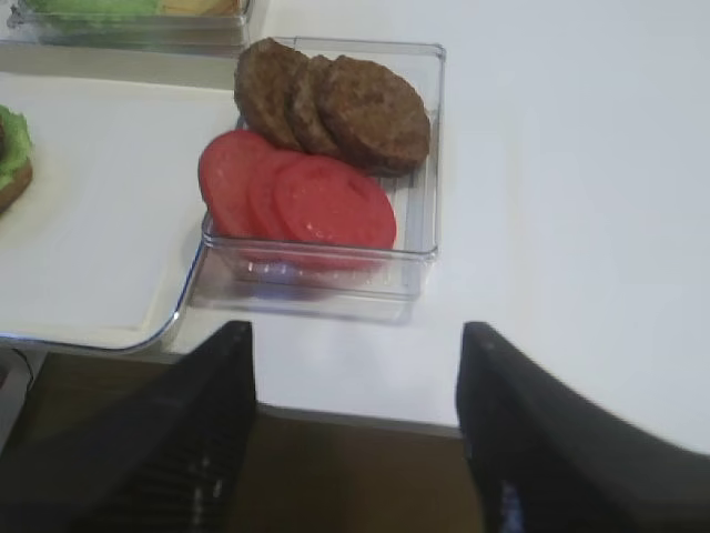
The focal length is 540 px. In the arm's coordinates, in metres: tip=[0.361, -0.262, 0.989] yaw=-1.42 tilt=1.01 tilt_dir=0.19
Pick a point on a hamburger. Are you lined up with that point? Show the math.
Hamburger: at (16, 144)
Where the gripper would land if lowered straight down: (374, 513)
Offset right in the image ≈ -0.238 m
Offset up in the image ≈ 0.223 m
Image right, in the arm's axes = (cos(yaw), sin(yaw)) = (cos(-1.42), sin(-1.42)) = (0.150, -0.989)
Image up, in the arm's axes = (-sin(yaw), cos(yaw)) = (0.989, 0.150)
Move = offset right * image right + offset up * image up = -0.238 * (0.150, -0.989) + 0.223 * (0.989, 0.150) = (0.185, 0.269) m
Goal = tip + move = (0.361, -0.262) + (0.185, 0.269) = (0.546, 0.007) m
Length of the move = sqrt(0.185^2 + 0.269^2) = 0.326 m
Lined up (within 0.02 m)? 0.326 >= 0.02, so no
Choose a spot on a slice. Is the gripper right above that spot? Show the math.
Slice: at (233, 158)
Where the gripper would land if lowered straight down: (374, 513)
Offset right in the image ≈ -0.079 m
Offset up in the image ≈ 0.183 m
Image right, in the arm's axes = (cos(yaw), sin(yaw)) = (cos(-1.42), sin(-1.42)) = (0.150, -0.989)
Image up, in the arm's axes = (-sin(yaw), cos(yaw)) = (0.989, 0.150)
Move = offset right * image right + offset up * image up = -0.079 * (0.150, -0.989) + 0.183 * (0.989, 0.150) = (0.169, 0.106) m
Goal = tip + move = (0.361, -0.262) + (0.169, 0.106) = (0.530, -0.156) m
Length of the move = sqrt(0.169^2 + 0.106^2) = 0.199 m
Lined up (within 0.02 m)? 0.199 >= 0.02, so no
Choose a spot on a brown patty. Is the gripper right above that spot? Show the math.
Brown patty: at (267, 67)
Where the gripper would land if lowered straight down: (374, 513)
Offset right in the image ≈ -0.066 m
Offset up in the image ≈ 0.269 m
Image right, in the arm's axes = (cos(yaw), sin(yaw)) = (cos(-1.42), sin(-1.42)) = (0.150, -0.989)
Image up, in the arm's axes = (-sin(yaw), cos(yaw)) = (0.989, 0.150)
Move = offset right * image right + offset up * image up = -0.066 * (0.150, -0.989) + 0.269 * (0.989, 0.150) = (0.256, 0.106) m
Goal = tip + move = (0.361, -0.262) + (0.256, 0.106) = (0.617, -0.156) m
Length of the move = sqrt(0.256^2 + 0.106^2) = 0.277 m
Lined up (within 0.02 m)? 0.277 >= 0.02, so no
